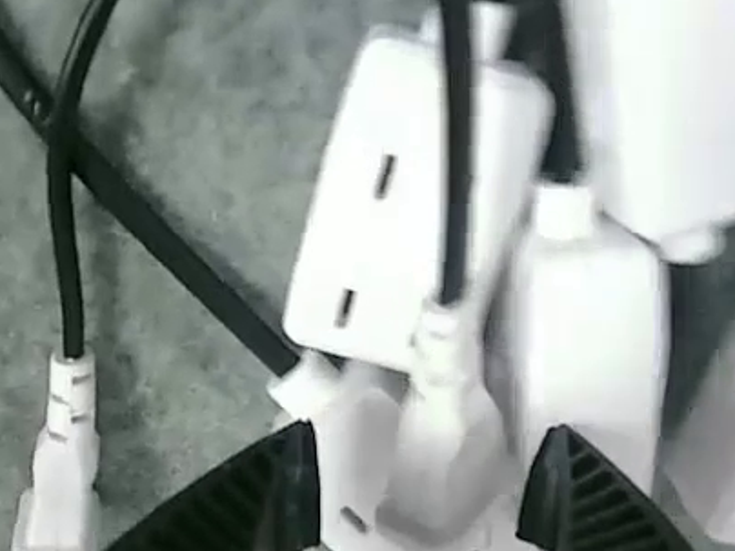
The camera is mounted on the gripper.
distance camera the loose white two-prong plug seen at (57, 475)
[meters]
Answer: 0.147 meters
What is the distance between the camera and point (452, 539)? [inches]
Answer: 5.3 inches
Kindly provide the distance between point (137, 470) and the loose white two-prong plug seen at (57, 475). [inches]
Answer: 0.7 inches
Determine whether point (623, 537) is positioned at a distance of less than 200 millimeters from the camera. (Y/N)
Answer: Y
